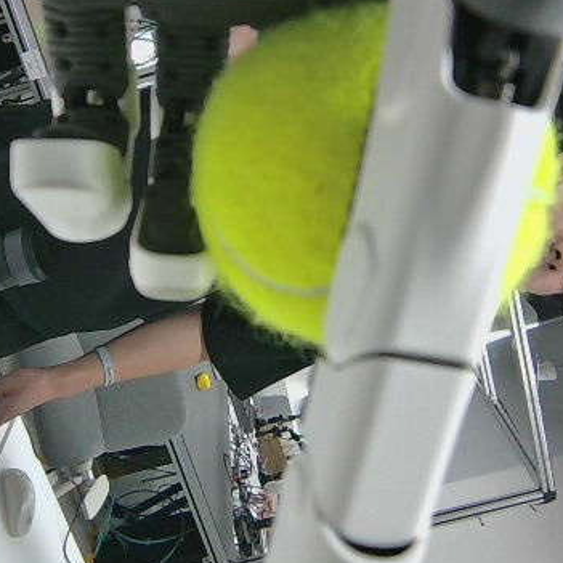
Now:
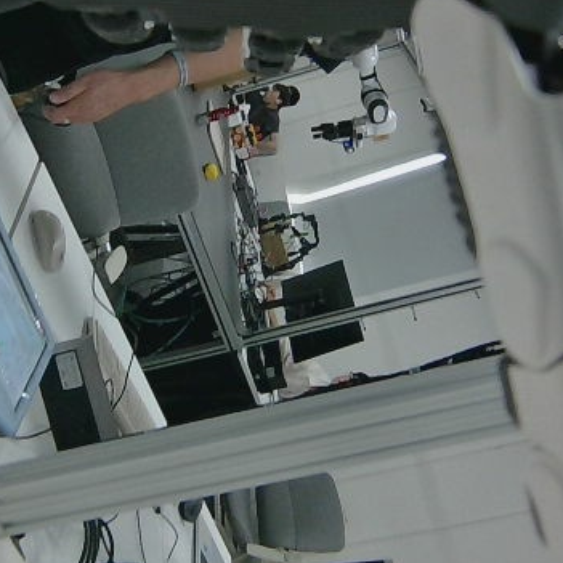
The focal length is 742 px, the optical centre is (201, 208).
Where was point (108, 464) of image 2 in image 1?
out of view
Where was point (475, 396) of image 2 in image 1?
out of view
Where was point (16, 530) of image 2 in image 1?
out of view
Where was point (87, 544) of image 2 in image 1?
out of view
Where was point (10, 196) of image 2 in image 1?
out of view
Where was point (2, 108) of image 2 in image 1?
out of view
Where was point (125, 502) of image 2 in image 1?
out of view
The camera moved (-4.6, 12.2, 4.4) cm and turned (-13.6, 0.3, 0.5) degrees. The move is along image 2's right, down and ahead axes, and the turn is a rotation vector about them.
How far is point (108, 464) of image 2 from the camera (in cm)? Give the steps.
Same point in image 1: out of view, so can't triangulate
Depth by eye: about 65.5 cm
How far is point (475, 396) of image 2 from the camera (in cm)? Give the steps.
Same point in image 1: out of view, so can't triangulate
Depth by eye: about 58.3 cm
